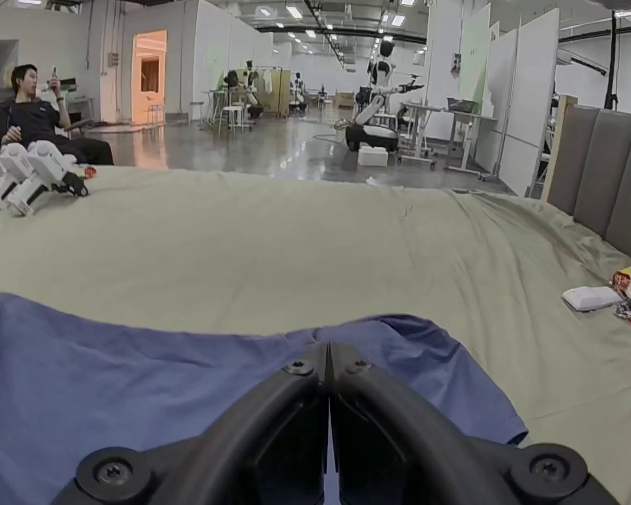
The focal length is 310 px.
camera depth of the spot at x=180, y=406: 24.6cm
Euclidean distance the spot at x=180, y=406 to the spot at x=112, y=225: 46.6cm
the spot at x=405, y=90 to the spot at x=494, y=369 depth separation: 305.7cm
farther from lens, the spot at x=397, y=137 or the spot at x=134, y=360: the spot at x=397, y=137
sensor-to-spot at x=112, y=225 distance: 55.1cm
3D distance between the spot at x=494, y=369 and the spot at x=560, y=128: 91.1cm
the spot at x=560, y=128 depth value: 73.0cm
